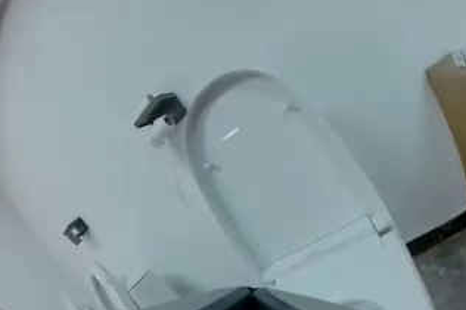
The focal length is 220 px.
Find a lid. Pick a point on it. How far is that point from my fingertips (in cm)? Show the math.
Where the fingertips would meet: pixel (243, 287), depth: about 10.7 cm
Lid: pixel (267, 160), depth: about 55.7 cm
Forward = object depth - fingertip depth = 55.7 - 10.7 = 45.0 cm
Right of the fingertips: about 3.2 cm
Down from the fingertips: about -10.8 cm
Total distance = sqrt(forward^2 + right^2 + down^2) = sqrt(45.0^2 + 3.2^2 + (-10.8)^2) = 46.4 cm
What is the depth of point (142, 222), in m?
1.080
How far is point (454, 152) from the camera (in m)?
0.623
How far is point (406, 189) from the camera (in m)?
0.721
